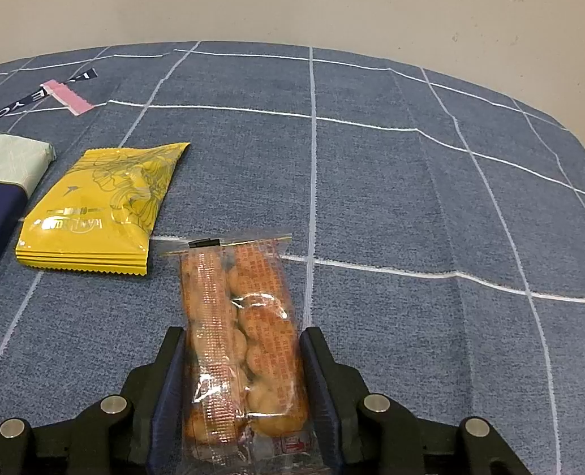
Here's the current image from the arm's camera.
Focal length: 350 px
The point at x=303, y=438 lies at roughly 3.5 inches from the camera.
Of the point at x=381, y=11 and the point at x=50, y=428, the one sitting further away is the point at x=381, y=11.
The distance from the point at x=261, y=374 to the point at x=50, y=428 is 2.4 inches.
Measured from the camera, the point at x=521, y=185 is 8.7 inches away.
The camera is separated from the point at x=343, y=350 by 5.0 inches.
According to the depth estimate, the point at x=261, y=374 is 3.8 inches from the camera.
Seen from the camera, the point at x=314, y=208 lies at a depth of 7.0 inches.
